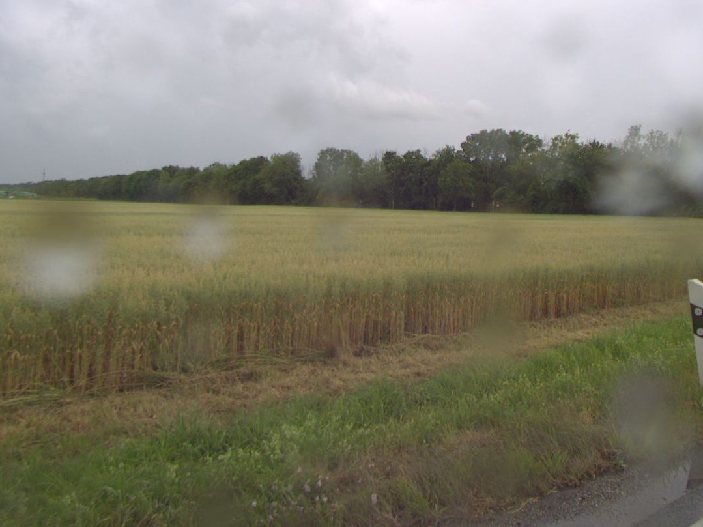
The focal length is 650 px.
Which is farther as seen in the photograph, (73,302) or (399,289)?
(399,289)

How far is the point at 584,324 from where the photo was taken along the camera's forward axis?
34.0 ft

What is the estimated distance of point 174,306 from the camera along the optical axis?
705 centimetres

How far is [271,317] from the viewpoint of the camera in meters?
8.01

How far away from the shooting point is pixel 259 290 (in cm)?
764

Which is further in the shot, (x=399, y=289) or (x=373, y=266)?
(x=373, y=266)

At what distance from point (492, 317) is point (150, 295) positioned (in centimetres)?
561

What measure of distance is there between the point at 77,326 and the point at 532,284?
25.0 feet

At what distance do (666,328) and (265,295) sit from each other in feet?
16.4

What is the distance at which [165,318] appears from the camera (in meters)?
7.04

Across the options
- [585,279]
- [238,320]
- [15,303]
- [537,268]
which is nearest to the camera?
[15,303]

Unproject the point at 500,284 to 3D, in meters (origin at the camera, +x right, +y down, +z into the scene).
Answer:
(2.46, 0.33, 10.68)

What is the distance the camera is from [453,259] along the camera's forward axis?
462 inches

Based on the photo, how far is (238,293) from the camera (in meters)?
7.65

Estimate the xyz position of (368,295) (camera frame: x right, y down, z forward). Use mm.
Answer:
(238, 413, 8875)

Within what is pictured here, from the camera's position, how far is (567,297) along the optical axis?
11651 millimetres

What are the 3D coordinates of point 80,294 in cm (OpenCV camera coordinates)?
(-279, 30, 676)

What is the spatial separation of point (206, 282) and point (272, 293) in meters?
0.80

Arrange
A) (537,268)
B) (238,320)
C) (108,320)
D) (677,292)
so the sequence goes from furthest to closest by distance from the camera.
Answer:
(677,292)
(537,268)
(238,320)
(108,320)

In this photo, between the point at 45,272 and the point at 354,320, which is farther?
the point at 354,320

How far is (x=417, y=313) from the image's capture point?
955 centimetres

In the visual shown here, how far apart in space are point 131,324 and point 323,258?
15.5ft

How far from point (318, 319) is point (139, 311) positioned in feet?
8.04
